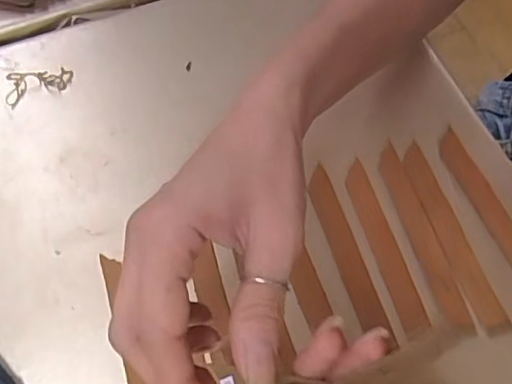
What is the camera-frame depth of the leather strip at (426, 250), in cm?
35.9
